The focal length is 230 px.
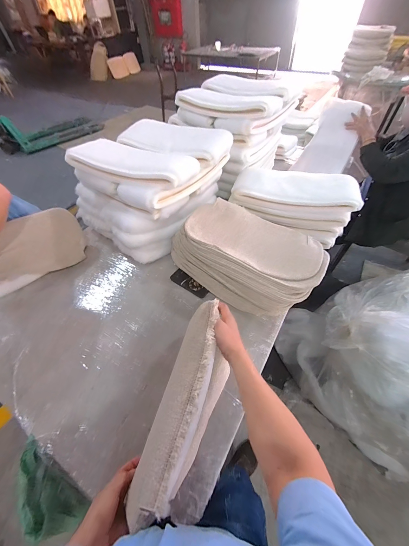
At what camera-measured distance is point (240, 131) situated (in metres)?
0.96

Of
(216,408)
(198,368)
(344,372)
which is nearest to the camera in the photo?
(198,368)

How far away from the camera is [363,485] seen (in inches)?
42.64

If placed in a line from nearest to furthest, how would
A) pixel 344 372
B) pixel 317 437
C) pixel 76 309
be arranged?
1. pixel 76 309
2. pixel 344 372
3. pixel 317 437

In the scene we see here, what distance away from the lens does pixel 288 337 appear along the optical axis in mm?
1401

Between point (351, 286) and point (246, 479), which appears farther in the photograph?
point (351, 286)

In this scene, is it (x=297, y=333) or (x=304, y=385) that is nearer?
(x=304, y=385)

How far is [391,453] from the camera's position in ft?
2.90

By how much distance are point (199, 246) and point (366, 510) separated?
4.639 ft

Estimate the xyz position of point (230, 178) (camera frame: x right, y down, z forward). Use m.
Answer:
(0.132, -0.476, 1.171)

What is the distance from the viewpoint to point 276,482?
0.35m

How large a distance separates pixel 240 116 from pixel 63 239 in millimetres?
890

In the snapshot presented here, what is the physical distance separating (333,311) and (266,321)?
0.44 meters

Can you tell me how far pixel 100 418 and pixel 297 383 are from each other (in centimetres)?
105.5

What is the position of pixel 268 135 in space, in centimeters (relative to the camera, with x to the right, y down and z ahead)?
(30.9, -65.9, 111.3)

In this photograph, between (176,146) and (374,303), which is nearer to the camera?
(176,146)

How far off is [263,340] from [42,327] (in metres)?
0.76

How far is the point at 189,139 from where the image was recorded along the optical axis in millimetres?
939

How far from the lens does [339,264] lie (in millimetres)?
1864

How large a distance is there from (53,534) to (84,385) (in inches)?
14.62

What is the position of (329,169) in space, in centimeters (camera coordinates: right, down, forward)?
(68.2, -56.3, 126.4)

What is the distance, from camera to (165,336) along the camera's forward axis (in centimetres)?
77.2

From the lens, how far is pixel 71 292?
89.7 cm
